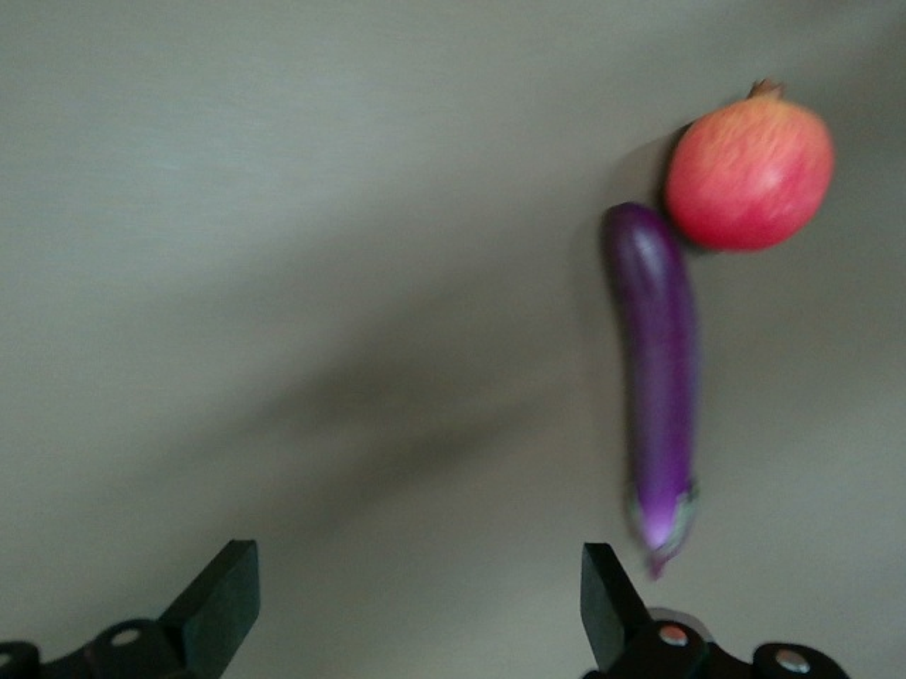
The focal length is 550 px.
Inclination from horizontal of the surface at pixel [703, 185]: 62 deg
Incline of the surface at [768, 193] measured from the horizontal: 21 deg
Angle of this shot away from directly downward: 18 deg
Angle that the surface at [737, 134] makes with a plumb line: 39 deg
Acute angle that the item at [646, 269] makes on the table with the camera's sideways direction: 79 deg
